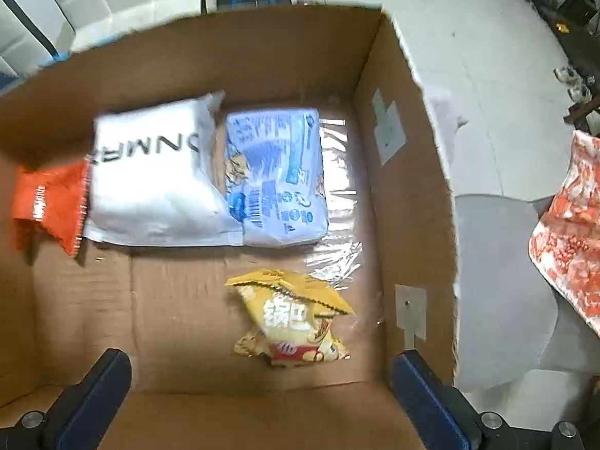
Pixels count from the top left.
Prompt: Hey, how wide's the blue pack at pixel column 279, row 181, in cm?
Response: I'd put it at 7.0 cm.

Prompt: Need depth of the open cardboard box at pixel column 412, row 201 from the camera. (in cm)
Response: 16.1 cm from the camera.

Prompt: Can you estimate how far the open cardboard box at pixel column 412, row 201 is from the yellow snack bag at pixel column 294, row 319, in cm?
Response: 9.6 cm or so.

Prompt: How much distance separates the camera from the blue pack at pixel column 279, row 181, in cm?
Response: Its depth is about 18.7 cm.

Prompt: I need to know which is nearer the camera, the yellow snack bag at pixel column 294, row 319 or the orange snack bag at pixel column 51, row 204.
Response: The yellow snack bag is closest.

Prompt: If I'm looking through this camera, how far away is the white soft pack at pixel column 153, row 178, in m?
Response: I'd say 0.186 m.

